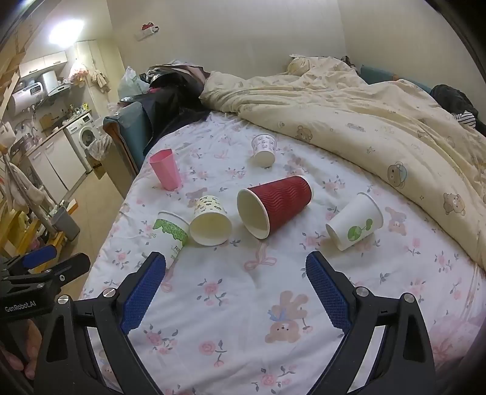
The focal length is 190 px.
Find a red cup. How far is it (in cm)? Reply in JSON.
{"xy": [267, 206], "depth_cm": 27.1}
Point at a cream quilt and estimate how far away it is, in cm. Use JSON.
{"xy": [321, 97], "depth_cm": 65.7}
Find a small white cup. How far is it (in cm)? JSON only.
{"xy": [361, 217], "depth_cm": 23.2}
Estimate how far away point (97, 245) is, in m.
1.033
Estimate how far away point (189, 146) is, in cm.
60.3
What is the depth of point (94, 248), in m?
1.022
